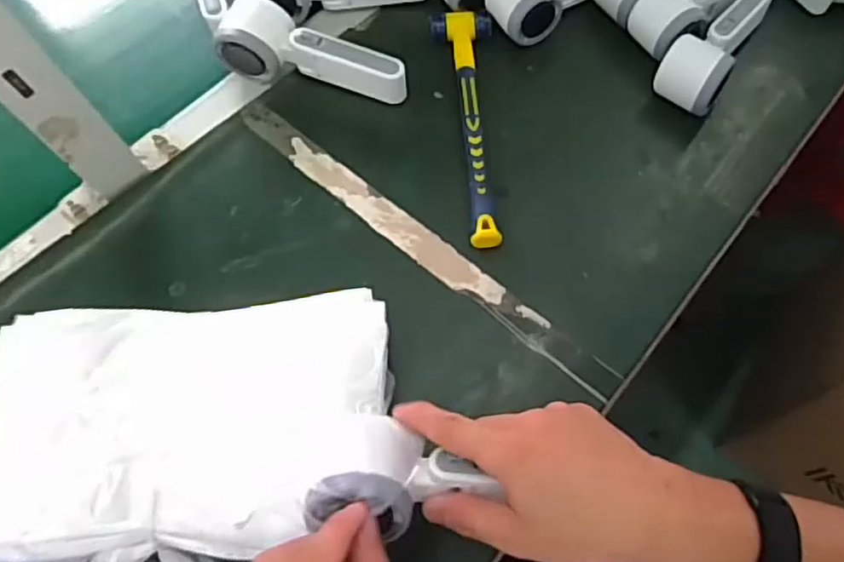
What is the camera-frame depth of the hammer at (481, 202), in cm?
57.8
